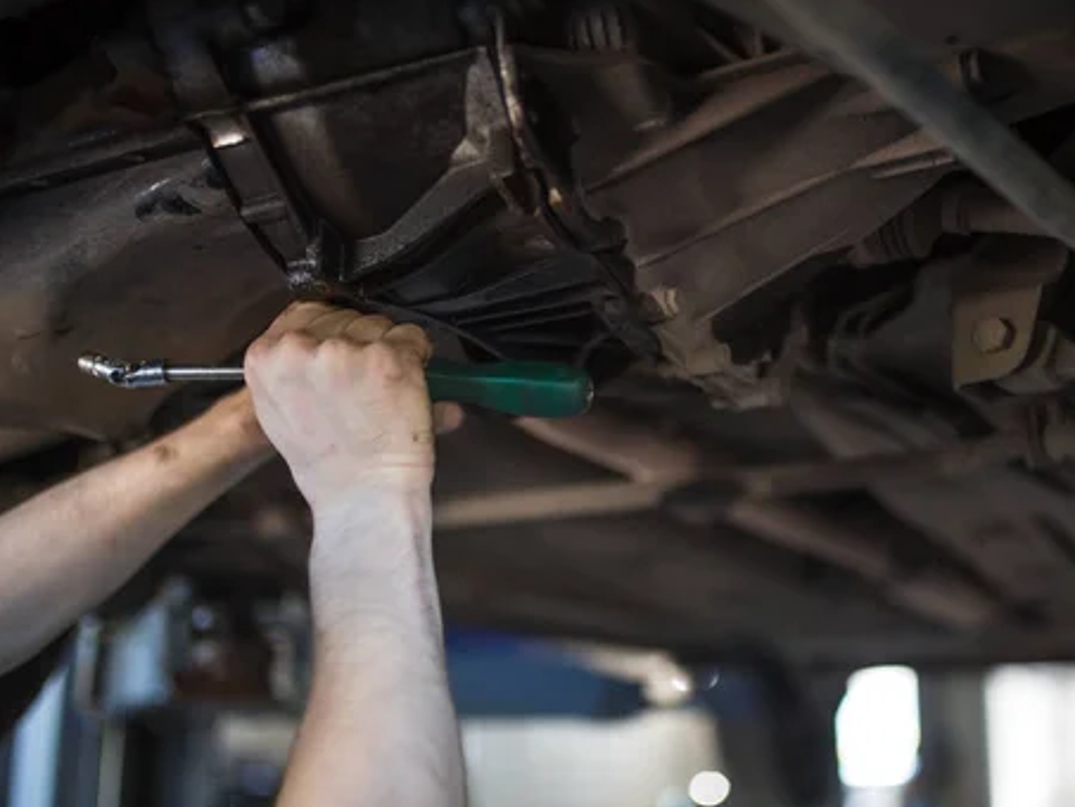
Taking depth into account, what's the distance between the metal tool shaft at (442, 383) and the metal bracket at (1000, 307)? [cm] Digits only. 32
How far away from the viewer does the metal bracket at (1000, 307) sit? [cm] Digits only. 109
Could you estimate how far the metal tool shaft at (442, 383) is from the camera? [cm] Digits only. 100
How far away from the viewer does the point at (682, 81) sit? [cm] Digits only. 96
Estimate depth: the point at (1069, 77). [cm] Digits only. 96
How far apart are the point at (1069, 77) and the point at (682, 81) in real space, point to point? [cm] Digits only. 19
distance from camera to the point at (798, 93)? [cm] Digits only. 98
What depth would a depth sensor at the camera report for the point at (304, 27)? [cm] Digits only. 95
